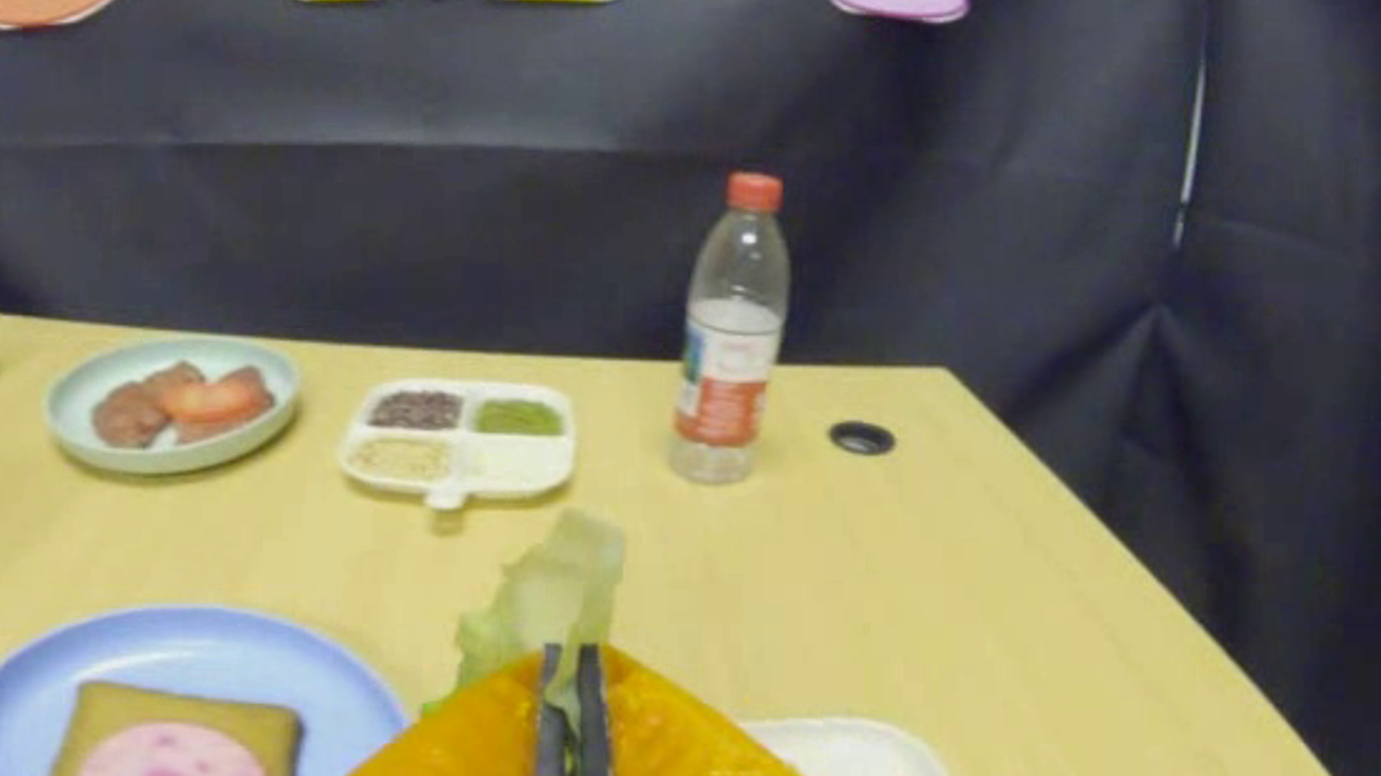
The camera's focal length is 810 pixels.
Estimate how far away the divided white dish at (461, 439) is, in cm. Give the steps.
Actual span ≈ 16.4 cm
Edge pixels: (341, 445), (574, 445)
Apparent span = 574 - 341 = 233 px
Distance = focal length * actual span / apparent span = 810 * 16.4 / 233 = 57.0 cm
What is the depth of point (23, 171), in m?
0.734
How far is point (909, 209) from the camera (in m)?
0.884
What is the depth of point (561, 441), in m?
0.569
